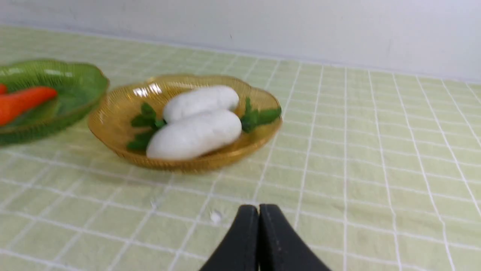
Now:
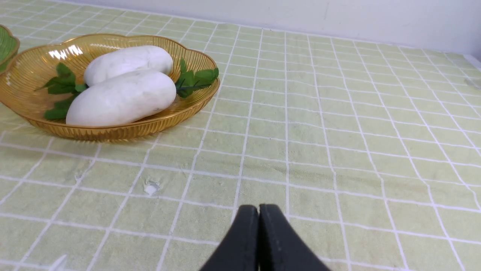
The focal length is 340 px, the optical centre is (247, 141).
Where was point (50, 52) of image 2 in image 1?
[134, 90]
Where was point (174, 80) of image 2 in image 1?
[240, 117]
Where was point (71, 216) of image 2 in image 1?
[147, 238]
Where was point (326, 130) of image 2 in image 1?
[386, 169]
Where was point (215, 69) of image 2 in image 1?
[278, 107]
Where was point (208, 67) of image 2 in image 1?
[271, 105]
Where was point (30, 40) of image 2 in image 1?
[116, 76]
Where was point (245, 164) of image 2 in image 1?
[304, 199]
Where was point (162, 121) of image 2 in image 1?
[228, 156]
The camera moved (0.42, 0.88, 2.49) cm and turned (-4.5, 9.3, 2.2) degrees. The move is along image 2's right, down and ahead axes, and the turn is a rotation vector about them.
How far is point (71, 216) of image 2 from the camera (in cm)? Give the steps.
Same point in image 1: (147, 238)
Lens distortion: small
Corrected for the turn = (147, 238) rotated by (4.5, -9.3, -2.2) degrees = (90, 220)
Shift in x = 90 - 71 = 19 px
Pixels from centre = 90 - 247 = -157 px
Depth = (focal length · move right - pixels from centre · move ahead) / shift = (340 · 0.42 - (-157) · 2.49) / 19 = (142.8 - (-390.93)) / 19 = 533.73 / 19 = 28.1 cm
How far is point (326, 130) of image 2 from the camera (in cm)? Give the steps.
Same point in image 1: (386, 169)
Lens distortion: small
Corrected for the turn = (386, 169) rotated by (4.5, -9.3, -2.2) degrees = (325, 137)
Shift in y = 137 - 130 = 7 px, too small to triangulate
Depth by eye ≈ 43.2 cm
